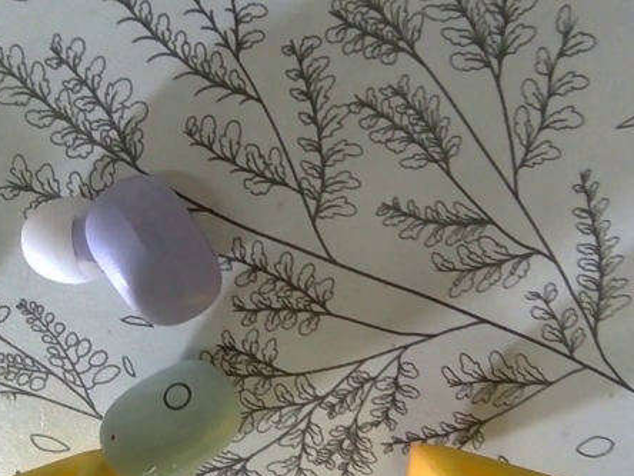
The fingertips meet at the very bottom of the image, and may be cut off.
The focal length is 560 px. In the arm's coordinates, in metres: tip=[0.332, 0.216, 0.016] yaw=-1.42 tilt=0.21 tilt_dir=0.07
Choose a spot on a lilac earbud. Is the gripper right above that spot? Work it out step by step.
Lilac earbud: at (137, 238)
Going straight down, the gripper lands at: (267, 464)
Offset right in the picture ≈ -0.017 m
Offset up in the picture ≈ 0.043 m
Picture right, in the arm's axes = (cos(yaw), sin(yaw)) = (cos(-1.42), sin(-1.42)) = (0.150, -0.989)
Picture up, in the arm's axes = (-sin(yaw), cos(yaw)) = (0.989, 0.150)
Move = offset right × picture right + offset up × picture up = -0.017 × (0.150, -0.989) + 0.043 × (0.989, 0.150) = (0.040, 0.023) m
New position = tip + move = (0.332, 0.216) + (0.040, 0.023) = (0.372, 0.239) m
Length of the move = √(0.040² + 0.023²) = 0.046 m
Lined up (within 0.02 m)? 0.046 ≥ 0.02, so no
